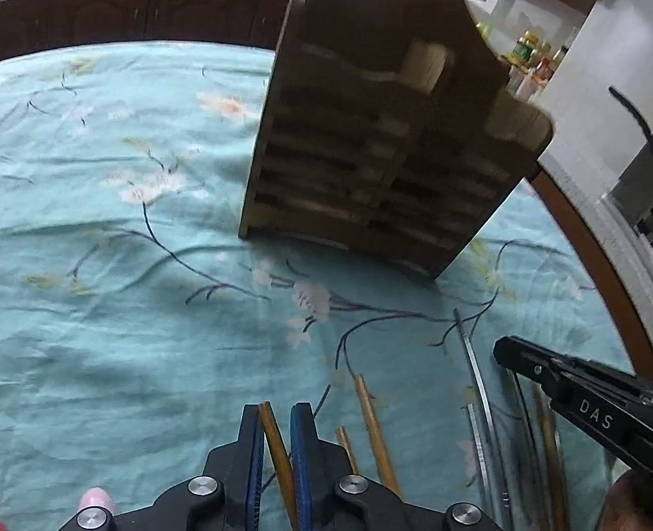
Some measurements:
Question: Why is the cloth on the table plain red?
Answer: The cloth isn't plain red; it is light blue with a pattern of flowers and branches.

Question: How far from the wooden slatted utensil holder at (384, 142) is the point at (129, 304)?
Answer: Around 15.4 cm

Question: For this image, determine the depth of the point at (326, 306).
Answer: Around 20.8 cm

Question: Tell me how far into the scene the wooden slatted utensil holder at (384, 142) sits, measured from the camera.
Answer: Around 18.1 cm

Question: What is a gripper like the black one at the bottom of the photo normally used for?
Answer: It is used for grasping and moving objects.

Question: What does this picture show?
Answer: A black gripper holds a thin wooden stick over a table with a light blue floral cloth, where a dark wooden slatted holder stands near some loose wooden and metal sticks.

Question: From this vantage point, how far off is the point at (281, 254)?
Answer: Around 22.1 cm

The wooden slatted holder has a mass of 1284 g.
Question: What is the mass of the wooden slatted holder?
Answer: The wooden slatted holder has a mass of 1284 g.

